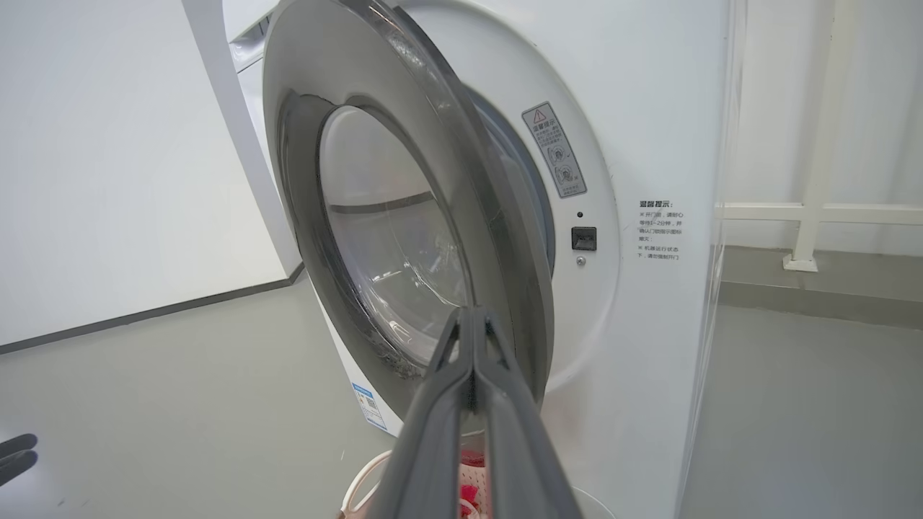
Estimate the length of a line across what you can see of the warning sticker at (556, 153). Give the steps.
Physical size ≈ 8.6 cm
Edges: (535, 107), (576, 195)
Size in pixels = √((576 − 535)² + (195 − 107)²) = 97 px
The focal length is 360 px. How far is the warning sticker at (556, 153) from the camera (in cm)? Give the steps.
Distance = focal length × physical size ÷ size in pixels = 360 × 8.6 ÷ 97 = 31.9 cm
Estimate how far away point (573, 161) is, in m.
0.309
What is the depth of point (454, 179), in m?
0.211
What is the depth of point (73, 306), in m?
1.264
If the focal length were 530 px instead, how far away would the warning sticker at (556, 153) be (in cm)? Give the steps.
Distance = focal length × physical size ÷ size in pixels = 530 × 8.6 ÷ 97 = 47.0 cm
